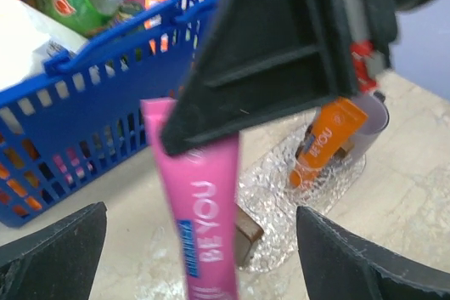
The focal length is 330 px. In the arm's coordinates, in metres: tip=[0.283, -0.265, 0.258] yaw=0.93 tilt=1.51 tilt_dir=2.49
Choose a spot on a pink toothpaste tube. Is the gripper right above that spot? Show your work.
Pink toothpaste tube: at (199, 178)
Going straight down, the gripper lands at: (198, 226)
Offset right in the image ~ 0.000 m
Offset up in the image ~ 0.017 m
Image right, in the arm's axes = (cos(yaw), sin(yaw)) = (cos(0.93), sin(0.93)) = (0.598, 0.802)
Image up, in the arm's axes = (-sin(yaw), cos(yaw)) = (-0.802, 0.598)
Move = offset right * image right + offset up * image up = 0.000 * (0.598, 0.802) + 0.017 * (-0.802, 0.598) = (-0.014, 0.010) m
New position = tip + move = (0.283, -0.265) + (-0.014, 0.010) = (0.269, -0.255) m
Distance to move = sqrt((-0.014)**2 + 0.010**2) = 0.017 m
Lined up (within 0.02 m)? 0.017 < 0.02, so yes
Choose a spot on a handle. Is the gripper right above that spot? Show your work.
Handle: at (60, 64)
Going straight down, the gripper lands at: (198, 226)
Offset right in the image ~ -0.112 m
Offset up in the image ~ 0.146 m
Image right, in the arm's axes = (cos(yaw), sin(yaw)) = (cos(0.93), sin(0.93)) = (0.598, 0.802)
Image up, in the arm's axes = (-sin(yaw), cos(yaw)) = (-0.802, 0.598)
Move = offset right * image right + offset up * image up = -0.112 * (0.598, 0.802) + 0.146 * (-0.802, 0.598) = (-0.184, -0.003) m
New position = tip + move = (0.283, -0.265) + (-0.184, -0.003) = (0.099, -0.268) m
Distance to move = sqrt((-0.184)**2 + (-0.003)**2) = 0.184 m
Lined up (within 0.02 m)? 0.184 >= 0.02, so no
